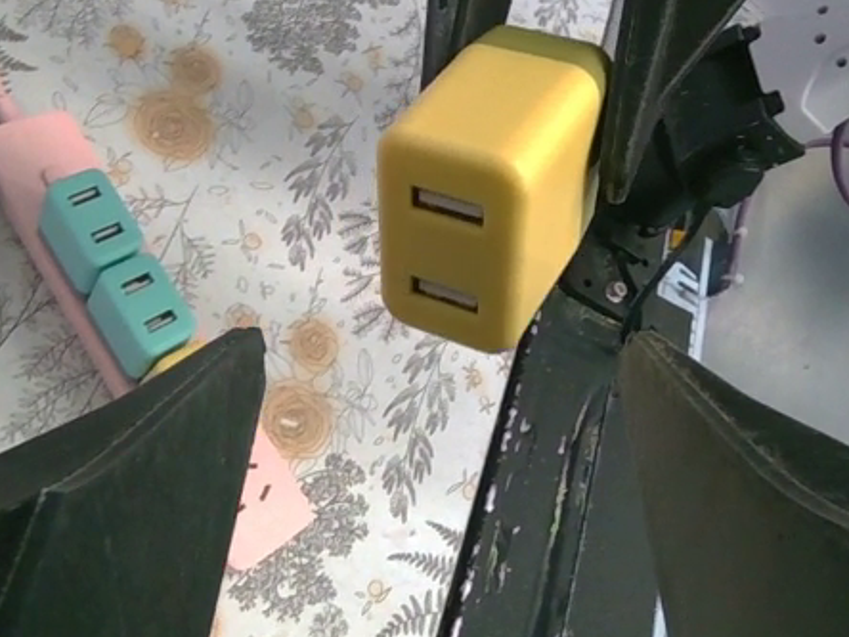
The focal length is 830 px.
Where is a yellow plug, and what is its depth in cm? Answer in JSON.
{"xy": [488, 186], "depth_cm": 11.8}
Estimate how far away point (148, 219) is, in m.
0.42
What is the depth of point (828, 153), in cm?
75.9
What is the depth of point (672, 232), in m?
0.60
